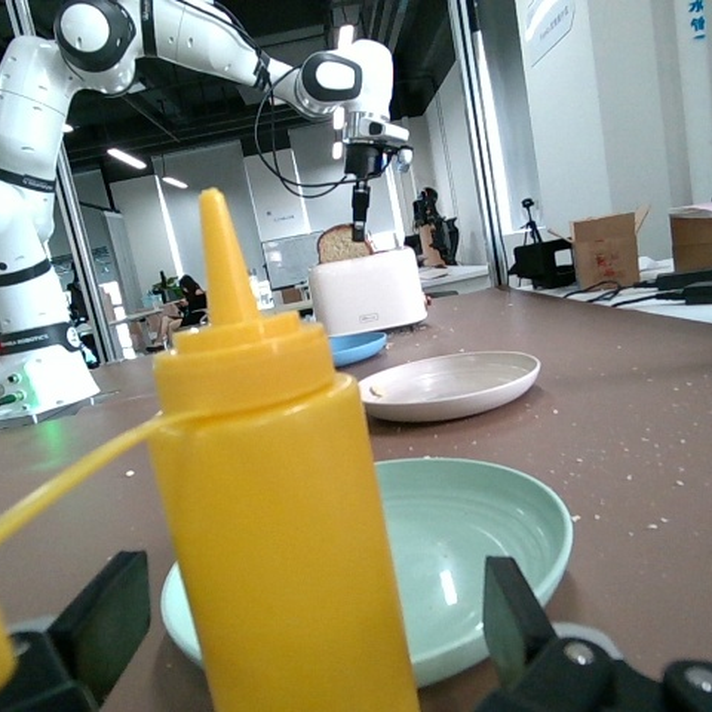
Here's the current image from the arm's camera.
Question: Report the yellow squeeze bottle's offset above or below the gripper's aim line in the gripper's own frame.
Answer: 4.2 centimeters up.

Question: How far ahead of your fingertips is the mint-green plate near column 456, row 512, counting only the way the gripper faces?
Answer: 16.3 centimeters.

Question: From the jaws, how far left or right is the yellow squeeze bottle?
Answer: 0.7 centimeters to the left.

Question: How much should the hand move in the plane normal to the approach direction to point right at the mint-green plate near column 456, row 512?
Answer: 6.8 centimeters to the right, 4.8 centimeters down.

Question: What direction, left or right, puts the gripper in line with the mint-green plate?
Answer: Right.

